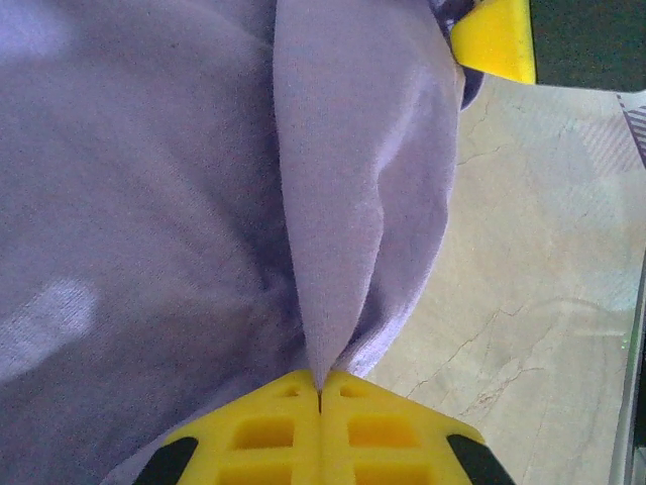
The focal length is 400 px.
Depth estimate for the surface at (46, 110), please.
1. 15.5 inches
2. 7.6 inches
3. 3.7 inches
3
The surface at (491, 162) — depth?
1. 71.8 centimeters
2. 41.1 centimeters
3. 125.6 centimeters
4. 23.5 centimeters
4
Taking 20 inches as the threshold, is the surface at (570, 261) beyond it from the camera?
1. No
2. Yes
1
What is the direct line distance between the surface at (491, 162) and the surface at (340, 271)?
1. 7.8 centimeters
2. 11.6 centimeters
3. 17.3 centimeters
3
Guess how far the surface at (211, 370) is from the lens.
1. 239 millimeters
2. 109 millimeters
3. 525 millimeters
2
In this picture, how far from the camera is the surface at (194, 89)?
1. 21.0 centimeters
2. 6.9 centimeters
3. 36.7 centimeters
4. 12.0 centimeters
4
